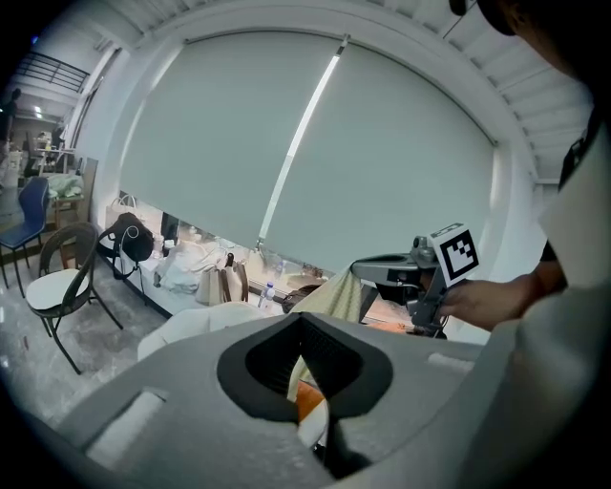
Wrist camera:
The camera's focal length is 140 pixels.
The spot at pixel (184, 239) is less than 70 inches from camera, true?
Yep
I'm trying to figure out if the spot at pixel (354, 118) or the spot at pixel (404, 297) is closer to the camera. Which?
The spot at pixel (404, 297)
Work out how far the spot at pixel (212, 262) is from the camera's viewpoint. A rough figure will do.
Roughly 32 inches
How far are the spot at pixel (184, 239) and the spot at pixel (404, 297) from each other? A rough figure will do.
Roughly 62 inches
